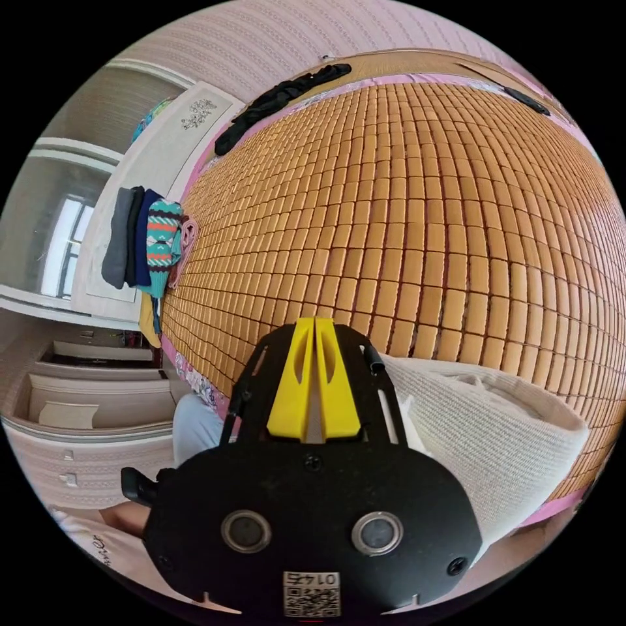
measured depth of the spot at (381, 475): 0.039 metres
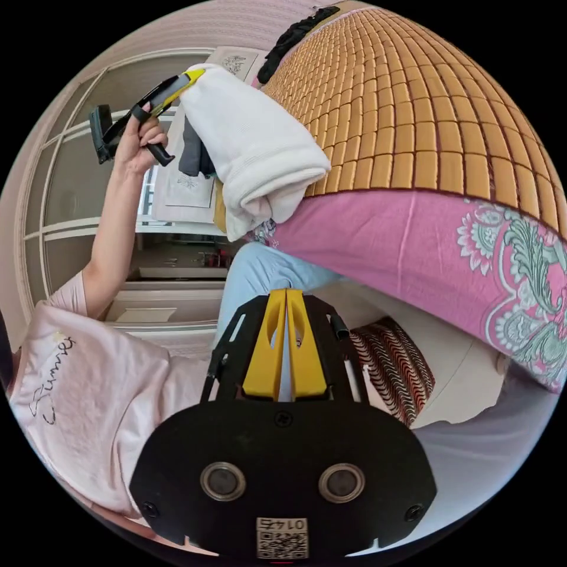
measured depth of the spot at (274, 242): 0.363 metres
